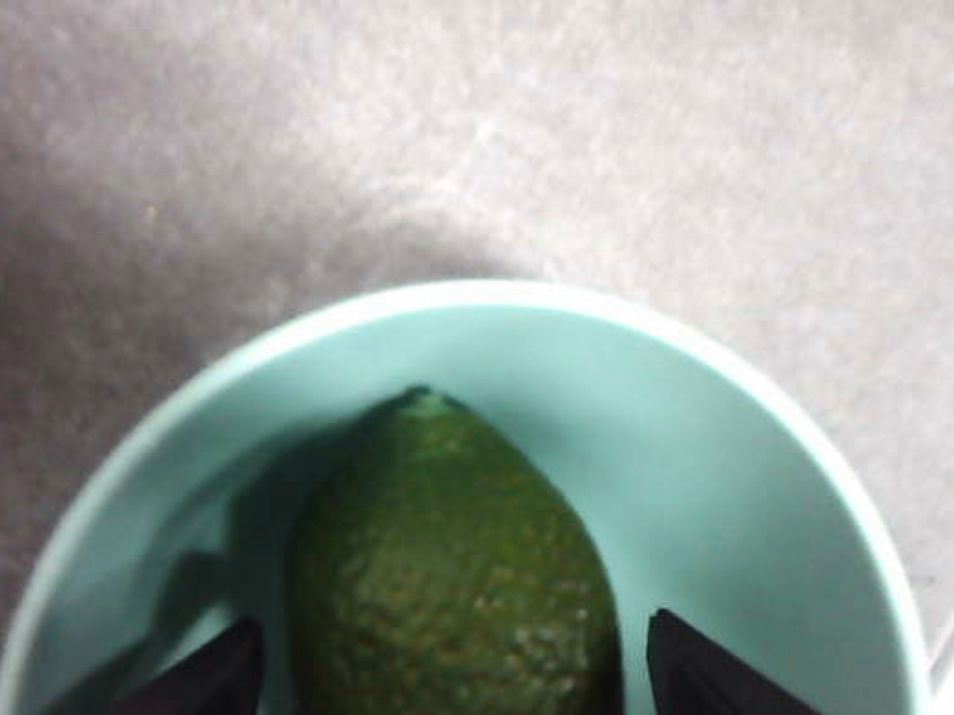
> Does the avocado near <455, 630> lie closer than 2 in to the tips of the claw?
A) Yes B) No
A) Yes
